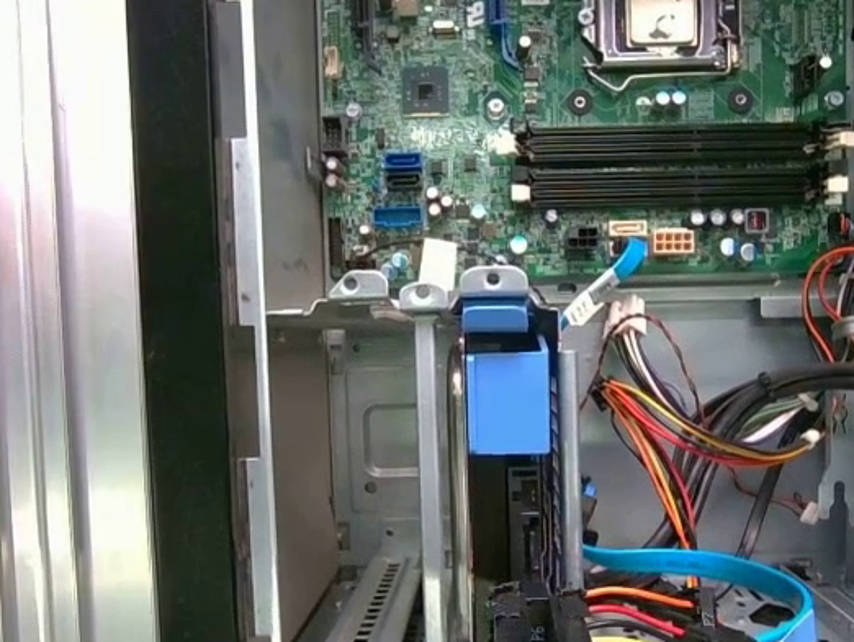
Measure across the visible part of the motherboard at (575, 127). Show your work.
Actual span ≈ 23.8 cm
Endpoints: (323, 127), (845, 127)
Span in pixels = 845 − 323 = 522 px
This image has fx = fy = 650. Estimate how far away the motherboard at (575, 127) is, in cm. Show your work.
Distance = focal length × actual span / span in pixels = 650 × 23.8 / 522 = 29.6 cm
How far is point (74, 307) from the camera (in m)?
0.328
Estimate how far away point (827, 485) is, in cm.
27.0
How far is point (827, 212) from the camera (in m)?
0.307
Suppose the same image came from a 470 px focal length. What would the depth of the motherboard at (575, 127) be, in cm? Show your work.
Distance = focal length × actual span / span in pixels = 470 × 23.8 / 522 = 21.4 cm
